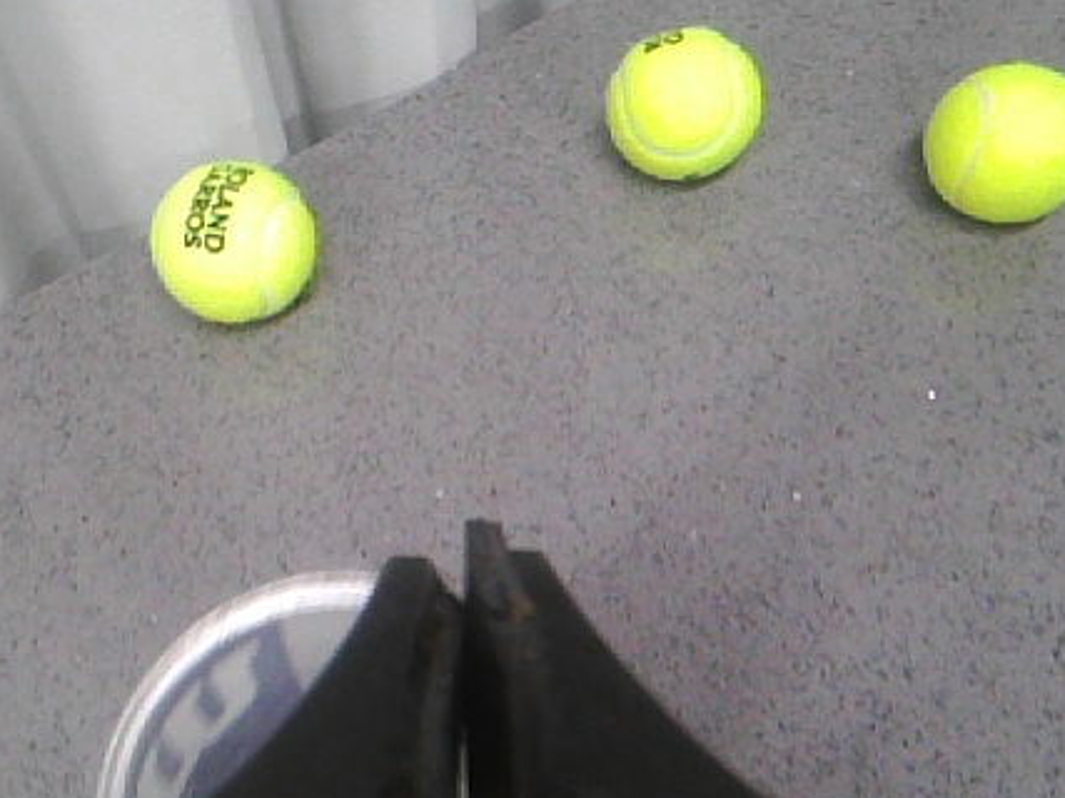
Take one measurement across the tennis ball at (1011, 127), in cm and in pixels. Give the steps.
True size ≈ 6.5 cm
Endpoints: (1011, 63), (1011, 223)
Size in pixels = 223 − 63 = 160 px
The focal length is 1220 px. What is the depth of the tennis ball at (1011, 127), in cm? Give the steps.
Depth = focal length × true size / size in pixels = 1220 × 6.5 / 160 = 49.6 cm
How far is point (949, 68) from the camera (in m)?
0.603
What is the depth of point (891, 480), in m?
0.465
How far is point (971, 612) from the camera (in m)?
0.429
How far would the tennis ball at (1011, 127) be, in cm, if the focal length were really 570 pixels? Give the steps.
Depth = focal length × true size / size in pixels = 570 × 6.5 / 160 = 23.2 cm
